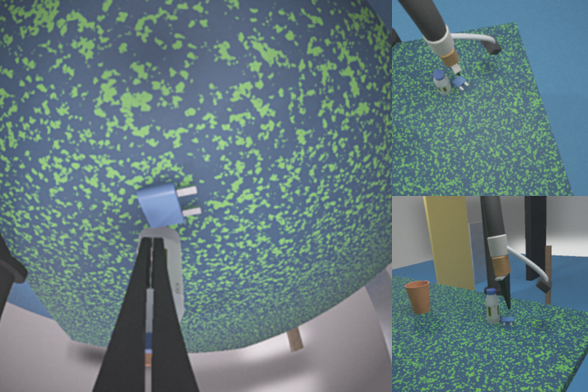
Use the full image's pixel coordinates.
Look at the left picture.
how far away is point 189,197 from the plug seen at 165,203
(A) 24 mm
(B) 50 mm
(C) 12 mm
A
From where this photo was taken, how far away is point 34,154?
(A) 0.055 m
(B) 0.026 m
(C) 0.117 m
C
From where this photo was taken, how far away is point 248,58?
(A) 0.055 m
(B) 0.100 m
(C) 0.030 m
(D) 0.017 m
B
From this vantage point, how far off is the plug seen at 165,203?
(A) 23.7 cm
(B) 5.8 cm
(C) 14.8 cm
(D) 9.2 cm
C
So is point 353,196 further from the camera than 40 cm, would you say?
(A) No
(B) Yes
A
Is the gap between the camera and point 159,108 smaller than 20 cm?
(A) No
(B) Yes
B
